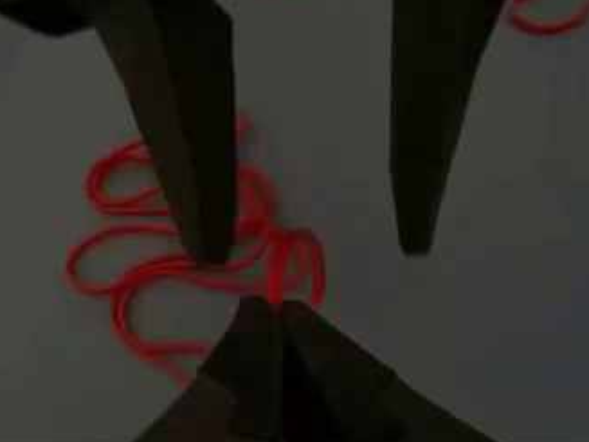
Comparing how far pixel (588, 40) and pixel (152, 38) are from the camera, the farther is pixel (588, 40).
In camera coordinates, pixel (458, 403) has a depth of 202mm.
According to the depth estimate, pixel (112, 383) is 213mm from the camera.
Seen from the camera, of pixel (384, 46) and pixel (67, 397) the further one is pixel (384, 46).
